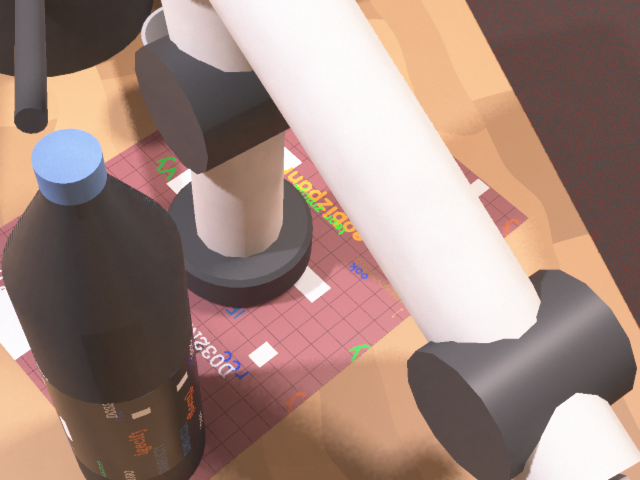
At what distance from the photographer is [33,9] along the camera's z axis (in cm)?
74.6

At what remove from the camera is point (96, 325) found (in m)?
0.472

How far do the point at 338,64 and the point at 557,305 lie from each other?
0.172 meters

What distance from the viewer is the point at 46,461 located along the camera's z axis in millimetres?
679

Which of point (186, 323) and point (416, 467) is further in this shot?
point (416, 467)

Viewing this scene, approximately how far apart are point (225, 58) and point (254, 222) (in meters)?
0.157

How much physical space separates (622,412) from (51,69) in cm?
54.1

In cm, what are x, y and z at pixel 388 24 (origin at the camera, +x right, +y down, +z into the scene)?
(6.3, -19.8, 92.6)

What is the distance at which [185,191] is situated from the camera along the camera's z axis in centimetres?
76.6

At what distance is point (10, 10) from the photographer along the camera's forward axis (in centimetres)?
80.4

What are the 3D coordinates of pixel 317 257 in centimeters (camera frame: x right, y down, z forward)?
(-0.2, 1.4, 78.0)

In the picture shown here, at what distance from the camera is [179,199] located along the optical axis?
2.500 ft

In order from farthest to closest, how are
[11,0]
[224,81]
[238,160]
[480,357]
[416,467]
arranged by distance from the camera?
[11,0] → [416,467] → [238,160] → [224,81] → [480,357]

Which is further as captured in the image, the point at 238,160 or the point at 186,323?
the point at 238,160

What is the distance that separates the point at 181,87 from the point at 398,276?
165 mm

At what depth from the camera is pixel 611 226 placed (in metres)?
1.776

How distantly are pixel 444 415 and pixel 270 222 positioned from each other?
8.82 inches

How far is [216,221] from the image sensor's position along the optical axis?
703 mm

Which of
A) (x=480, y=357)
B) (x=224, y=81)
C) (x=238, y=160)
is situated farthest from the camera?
(x=238, y=160)

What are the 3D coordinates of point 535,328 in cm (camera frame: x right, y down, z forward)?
(11.2, 4.6, 52.6)

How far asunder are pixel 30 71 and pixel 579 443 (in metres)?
0.434

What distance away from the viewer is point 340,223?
0.799 meters
